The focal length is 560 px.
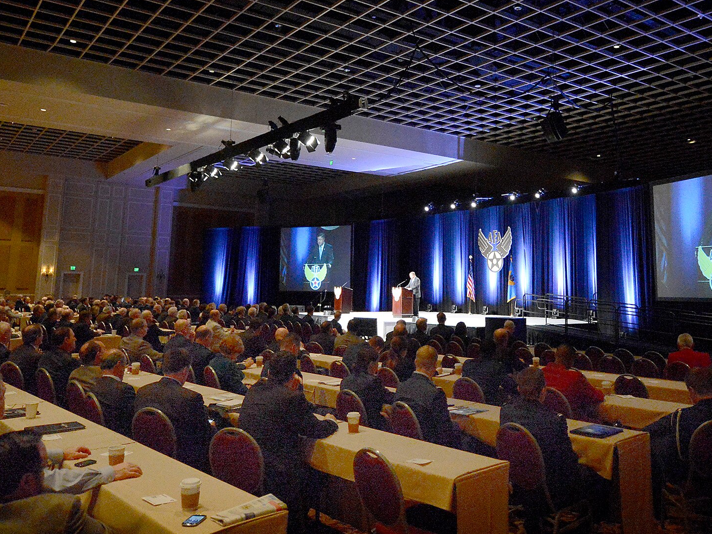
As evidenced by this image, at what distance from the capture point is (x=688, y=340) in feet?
22.8

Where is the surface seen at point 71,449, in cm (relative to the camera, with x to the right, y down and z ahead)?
(-160, 102, 307)

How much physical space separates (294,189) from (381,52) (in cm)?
1354

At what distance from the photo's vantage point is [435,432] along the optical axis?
4008 millimetres

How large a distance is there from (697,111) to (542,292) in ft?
22.3

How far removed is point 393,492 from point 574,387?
109 inches

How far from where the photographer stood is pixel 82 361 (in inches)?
188

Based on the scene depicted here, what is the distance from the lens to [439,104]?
1234 cm

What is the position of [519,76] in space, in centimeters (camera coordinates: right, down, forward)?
(306, -358, 1078)

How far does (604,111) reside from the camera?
496 inches

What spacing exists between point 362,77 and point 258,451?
9190mm

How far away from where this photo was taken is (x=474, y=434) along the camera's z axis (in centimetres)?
439

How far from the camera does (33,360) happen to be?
18.8 feet

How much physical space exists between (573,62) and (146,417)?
31.5 feet

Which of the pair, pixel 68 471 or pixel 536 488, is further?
pixel 536 488

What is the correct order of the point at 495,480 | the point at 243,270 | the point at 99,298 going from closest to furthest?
the point at 495,480
the point at 99,298
the point at 243,270

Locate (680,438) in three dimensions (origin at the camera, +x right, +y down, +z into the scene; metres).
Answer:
(2.35, 1.25, 4.23)

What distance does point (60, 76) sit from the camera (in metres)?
9.88

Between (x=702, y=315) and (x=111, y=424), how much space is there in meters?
12.8

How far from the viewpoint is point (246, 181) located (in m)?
23.8

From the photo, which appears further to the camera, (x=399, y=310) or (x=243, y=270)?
(x=243, y=270)

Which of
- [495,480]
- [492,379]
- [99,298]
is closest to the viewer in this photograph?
[495,480]

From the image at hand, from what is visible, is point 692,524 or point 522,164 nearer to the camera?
point 692,524
